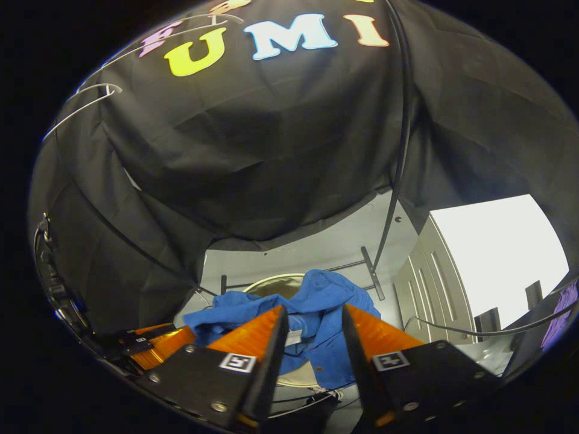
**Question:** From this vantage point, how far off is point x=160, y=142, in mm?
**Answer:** About 698 millimetres.

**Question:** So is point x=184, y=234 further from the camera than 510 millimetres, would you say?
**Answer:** Yes.

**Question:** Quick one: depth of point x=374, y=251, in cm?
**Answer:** About 100.2 centimetres.

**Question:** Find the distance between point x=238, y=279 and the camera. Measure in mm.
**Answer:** About 1166 millimetres.

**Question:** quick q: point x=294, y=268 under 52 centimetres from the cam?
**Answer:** No.

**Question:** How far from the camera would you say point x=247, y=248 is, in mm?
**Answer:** About 1304 millimetres.

